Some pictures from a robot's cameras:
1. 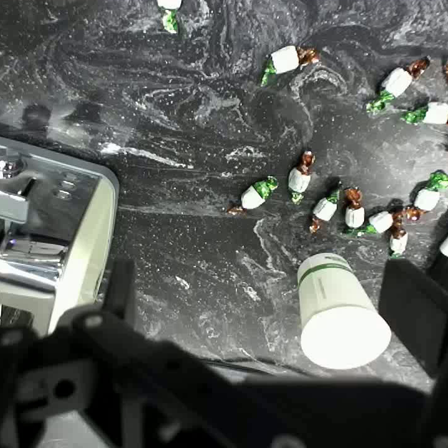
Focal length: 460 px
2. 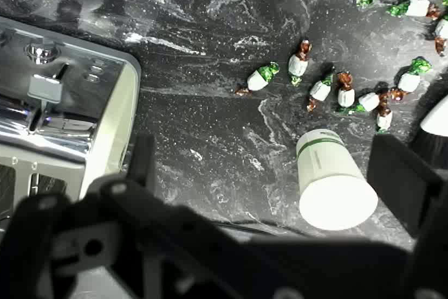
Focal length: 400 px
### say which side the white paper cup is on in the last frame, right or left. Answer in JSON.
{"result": "right"}

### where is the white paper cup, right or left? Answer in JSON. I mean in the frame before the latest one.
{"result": "right"}

